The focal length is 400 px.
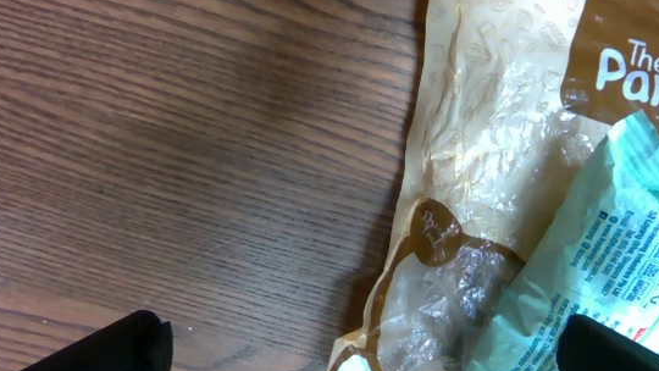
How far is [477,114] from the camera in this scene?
116 mm

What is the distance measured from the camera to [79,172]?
6.43 inches

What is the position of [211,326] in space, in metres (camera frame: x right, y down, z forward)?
(-0.053, 0.064, 0.182)

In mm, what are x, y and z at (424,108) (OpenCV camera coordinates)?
(34, -28, 141)

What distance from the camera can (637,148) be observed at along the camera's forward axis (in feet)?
0.28

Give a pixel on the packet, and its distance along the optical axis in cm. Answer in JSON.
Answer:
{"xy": [646, 255], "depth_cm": 8.5}

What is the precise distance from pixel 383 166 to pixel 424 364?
7.7 centimetres

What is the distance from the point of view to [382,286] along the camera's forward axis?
0.15 meters

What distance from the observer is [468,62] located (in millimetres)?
116

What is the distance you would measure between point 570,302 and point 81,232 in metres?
0.18

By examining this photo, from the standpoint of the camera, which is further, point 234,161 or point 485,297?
point 234,161

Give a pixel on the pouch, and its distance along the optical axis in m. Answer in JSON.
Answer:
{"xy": [487, 158], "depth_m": 0.117}

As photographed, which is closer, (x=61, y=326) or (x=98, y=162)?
(x=98, y=162)

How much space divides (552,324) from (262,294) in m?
0.11

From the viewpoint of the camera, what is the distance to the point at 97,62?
14.8 centimetres

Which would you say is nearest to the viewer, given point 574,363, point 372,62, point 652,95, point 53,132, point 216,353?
point 574,363

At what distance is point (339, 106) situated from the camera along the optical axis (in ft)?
0.47

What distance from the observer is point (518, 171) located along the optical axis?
0.12 m

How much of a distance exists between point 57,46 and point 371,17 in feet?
0.37
